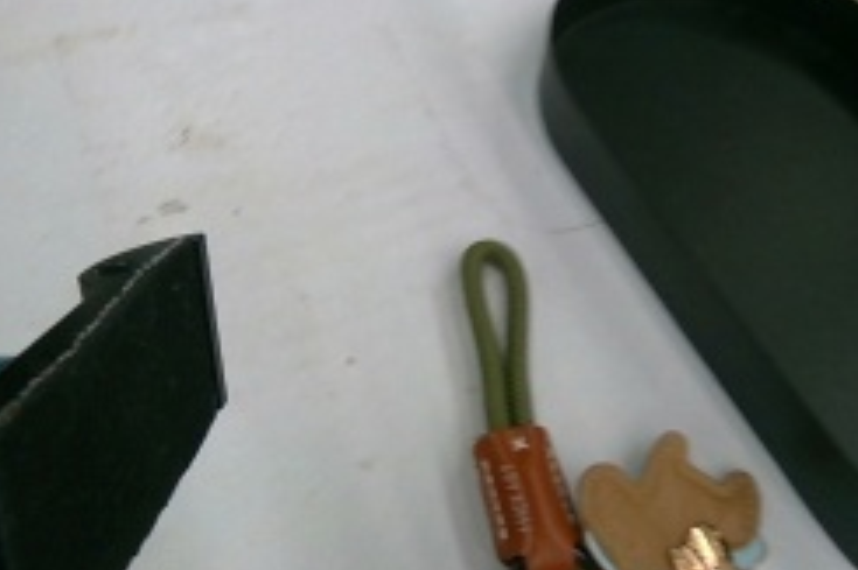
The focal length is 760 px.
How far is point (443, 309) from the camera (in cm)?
24.3
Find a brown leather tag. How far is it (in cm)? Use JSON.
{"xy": [527, 494], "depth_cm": 19.6}
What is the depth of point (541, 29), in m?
0.335
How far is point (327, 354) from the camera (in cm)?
22.9
